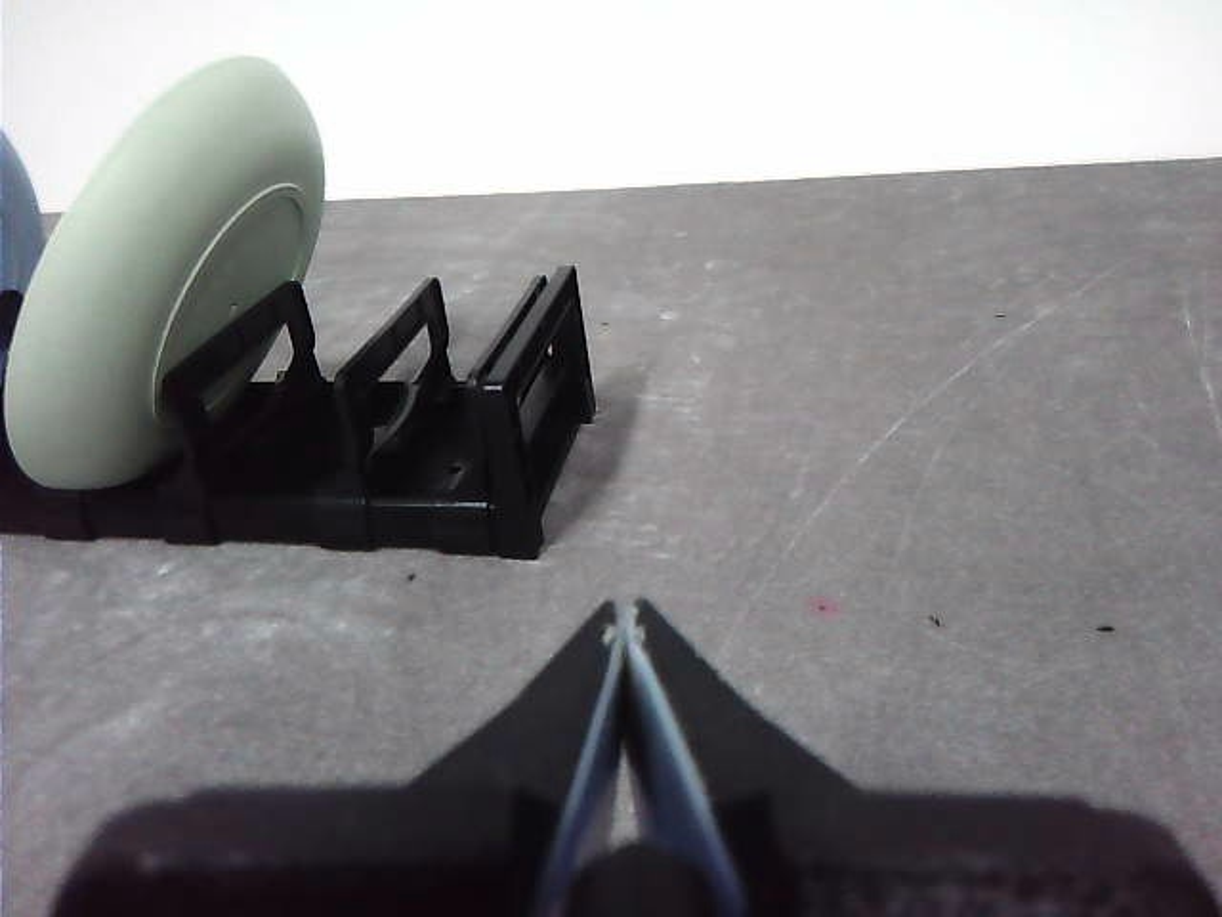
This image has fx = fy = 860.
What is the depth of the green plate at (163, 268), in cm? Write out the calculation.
Actual size ≈ 17.7 cm
Opposite edges: (18, 461), (298, 93)
Size in pixels = √((298 - 18)² + (461 - 93)²) = 462 px
Depth = focal length × actual size / size in pixels = 860 × 17.7 / 462 = 32.9 cm
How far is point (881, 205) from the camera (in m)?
0.658
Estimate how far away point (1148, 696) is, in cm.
25.9
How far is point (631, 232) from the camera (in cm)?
66.4
